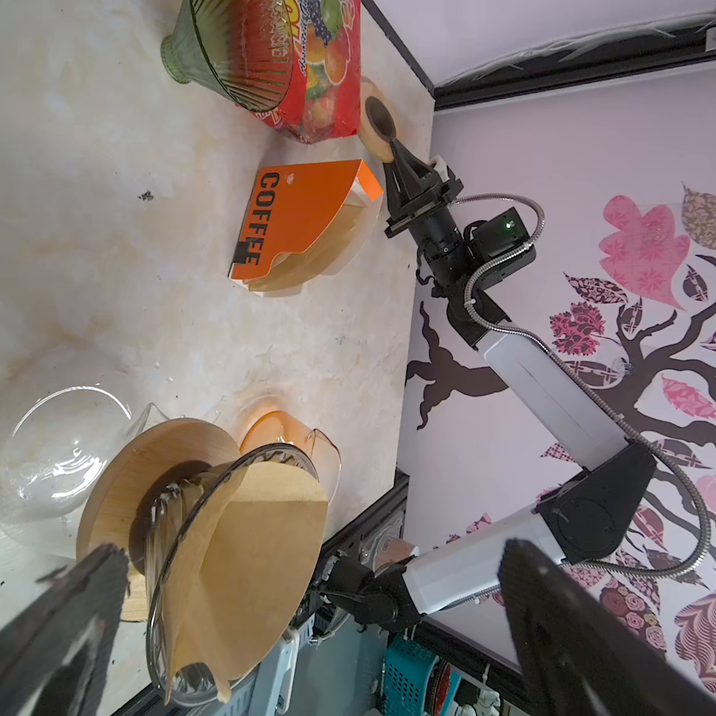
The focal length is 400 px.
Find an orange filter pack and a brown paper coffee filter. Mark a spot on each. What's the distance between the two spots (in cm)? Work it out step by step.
Orange filter pack: pixel (310, 202), depth ≈ 35.6 cm
Brown paper coffee filter: pixel (250, 548), depth ≈ 22.3 cm
Offset across the image ≈ 22.5 cm
Depth offset = 35.6 − 22.3 = 13.3 cm
Straight-line distance = √(offset across the image² + depth offset²) = √(22.5² + 13.3²) = 26.1 cm
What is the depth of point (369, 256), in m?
0.610
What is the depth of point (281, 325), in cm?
46.4
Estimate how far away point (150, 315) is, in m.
0.327
